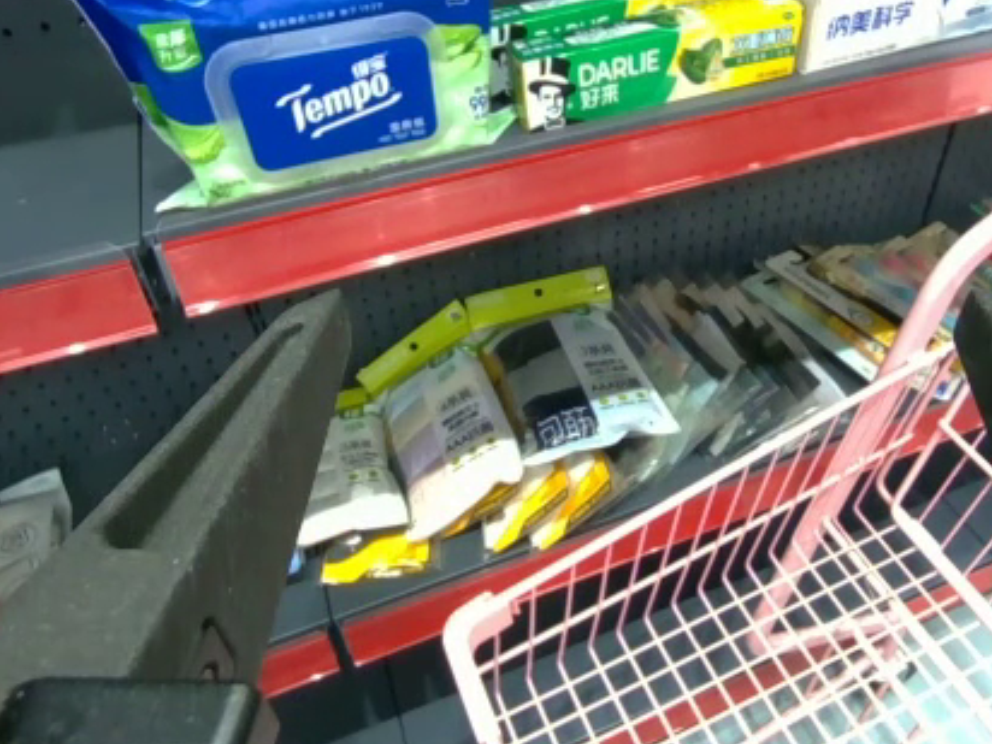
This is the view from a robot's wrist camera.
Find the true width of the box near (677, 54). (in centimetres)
5.2cm

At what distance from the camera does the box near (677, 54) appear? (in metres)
0.494m

